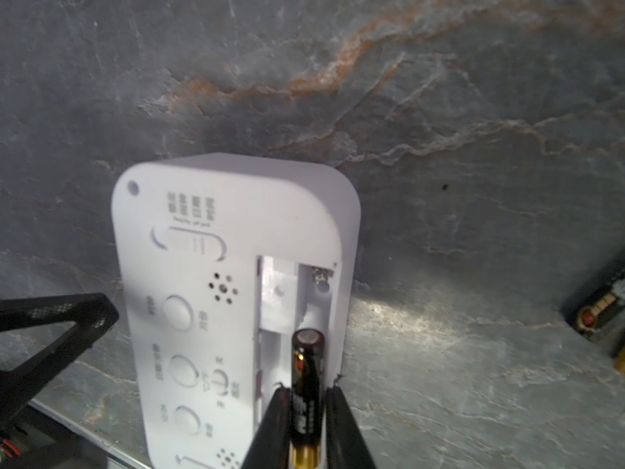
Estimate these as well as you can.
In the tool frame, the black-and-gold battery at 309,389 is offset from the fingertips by 0.1 centimetres right, 1.7 centimetres up and 0.7 centimetres back.
